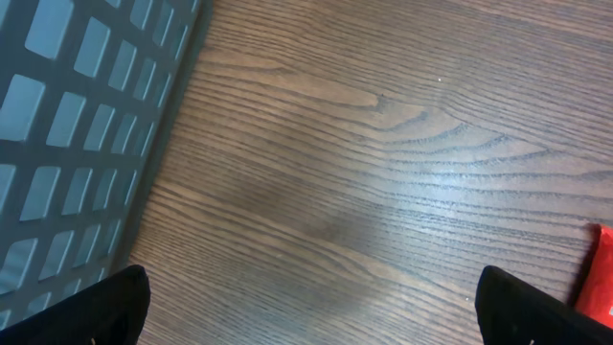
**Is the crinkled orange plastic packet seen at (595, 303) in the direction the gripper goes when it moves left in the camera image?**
No

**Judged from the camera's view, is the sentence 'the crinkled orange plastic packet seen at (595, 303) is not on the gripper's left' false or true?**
True

